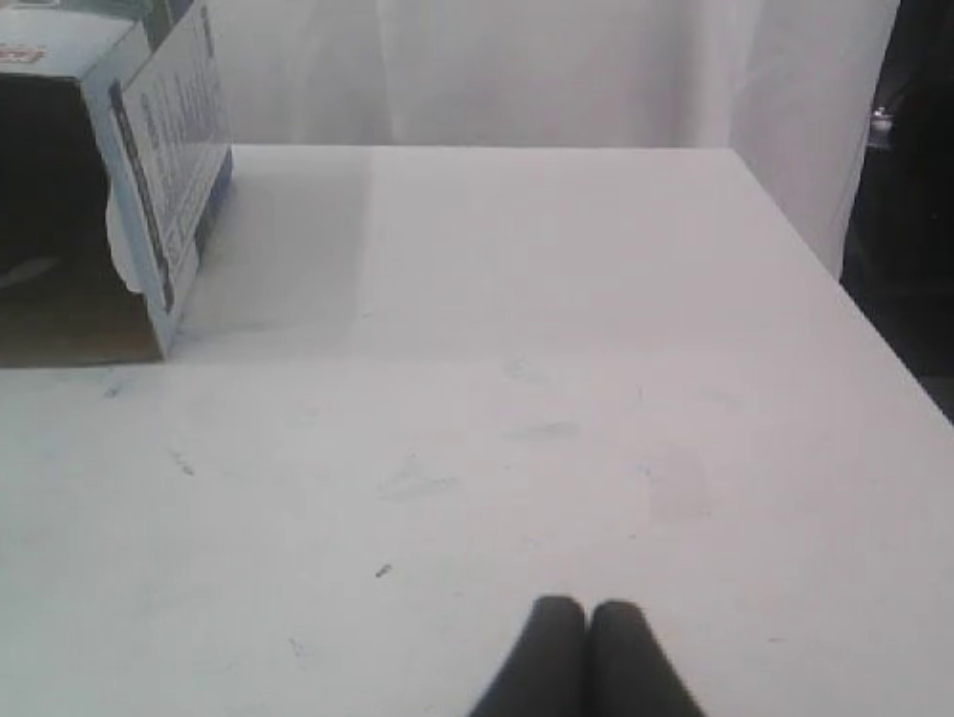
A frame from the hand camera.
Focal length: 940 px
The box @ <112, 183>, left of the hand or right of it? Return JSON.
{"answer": "left"}
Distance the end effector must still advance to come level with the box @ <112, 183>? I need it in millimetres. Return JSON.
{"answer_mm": 308}
